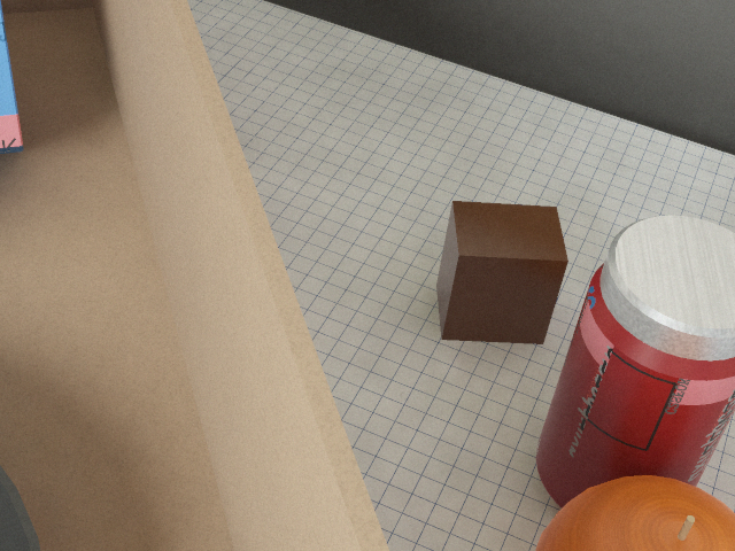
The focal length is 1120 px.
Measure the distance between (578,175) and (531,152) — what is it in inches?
1.14

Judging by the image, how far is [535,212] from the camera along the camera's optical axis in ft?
1.593

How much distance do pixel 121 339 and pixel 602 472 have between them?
8.17 inches

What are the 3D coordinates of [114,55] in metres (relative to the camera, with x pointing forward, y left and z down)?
(0.572, 0.128, -0.111)

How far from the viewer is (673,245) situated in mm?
378

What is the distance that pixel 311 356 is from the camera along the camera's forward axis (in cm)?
25.8

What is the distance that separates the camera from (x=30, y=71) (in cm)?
60.6

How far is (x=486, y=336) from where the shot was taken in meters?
0.497

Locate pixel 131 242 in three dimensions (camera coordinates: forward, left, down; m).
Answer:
(0.519, 0.109, -0.015)

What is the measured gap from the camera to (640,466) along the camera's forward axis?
0.396 m

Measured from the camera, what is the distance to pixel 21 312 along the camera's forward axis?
48.2cm

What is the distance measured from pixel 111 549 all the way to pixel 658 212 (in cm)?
32.3

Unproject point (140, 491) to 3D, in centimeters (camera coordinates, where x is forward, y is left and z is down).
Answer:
(42.4, 8.5, 8.1)

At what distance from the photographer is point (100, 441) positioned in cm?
43.9

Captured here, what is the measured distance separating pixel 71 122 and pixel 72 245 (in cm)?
9.2

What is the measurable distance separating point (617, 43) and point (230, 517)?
407mm

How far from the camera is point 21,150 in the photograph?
55.0 cm
